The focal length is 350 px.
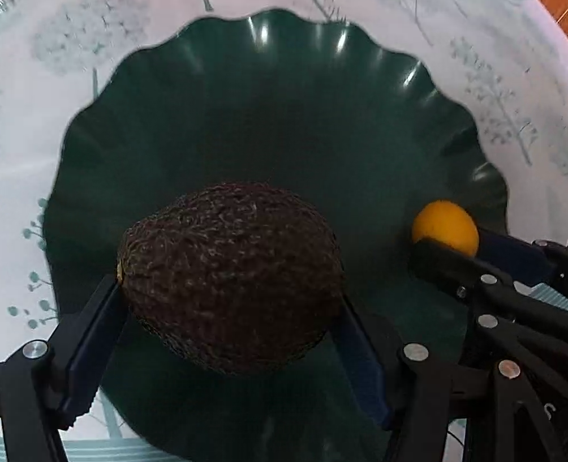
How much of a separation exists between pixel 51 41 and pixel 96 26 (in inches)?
1.31

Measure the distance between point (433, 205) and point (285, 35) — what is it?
126 mm

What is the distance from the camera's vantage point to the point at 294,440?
0.438 ft

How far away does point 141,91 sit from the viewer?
0.151 meters

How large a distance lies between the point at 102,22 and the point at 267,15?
0.115 m

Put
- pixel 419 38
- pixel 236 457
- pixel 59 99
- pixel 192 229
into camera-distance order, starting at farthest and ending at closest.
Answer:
pixel 419 38
pixel 59 99
pixel 236 457
pixel 192 229

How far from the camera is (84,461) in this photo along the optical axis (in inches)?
4.69

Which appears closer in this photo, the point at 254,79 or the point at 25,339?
the point at 25,339

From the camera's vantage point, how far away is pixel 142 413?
0.113m

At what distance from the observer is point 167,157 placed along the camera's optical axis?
6.19 inches

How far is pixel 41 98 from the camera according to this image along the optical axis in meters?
0.158

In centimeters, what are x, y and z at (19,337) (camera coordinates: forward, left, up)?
(12.6, 12.2, -5.6)

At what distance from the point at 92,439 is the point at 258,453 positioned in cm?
7.7

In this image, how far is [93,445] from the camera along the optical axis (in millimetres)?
123

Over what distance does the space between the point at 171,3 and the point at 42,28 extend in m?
0.097

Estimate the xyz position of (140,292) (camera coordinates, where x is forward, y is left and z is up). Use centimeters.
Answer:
(8.6, 3.7, -1.7)

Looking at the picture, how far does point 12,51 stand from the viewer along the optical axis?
0.160 meters

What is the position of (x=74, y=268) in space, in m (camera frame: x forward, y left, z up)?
(0.122, 0.083, -0.017)

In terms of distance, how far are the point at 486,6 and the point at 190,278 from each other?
1.483 feet

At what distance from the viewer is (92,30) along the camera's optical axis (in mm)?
178

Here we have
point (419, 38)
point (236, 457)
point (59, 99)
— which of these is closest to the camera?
point (236, 457)

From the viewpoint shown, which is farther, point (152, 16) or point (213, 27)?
point (152, 16)
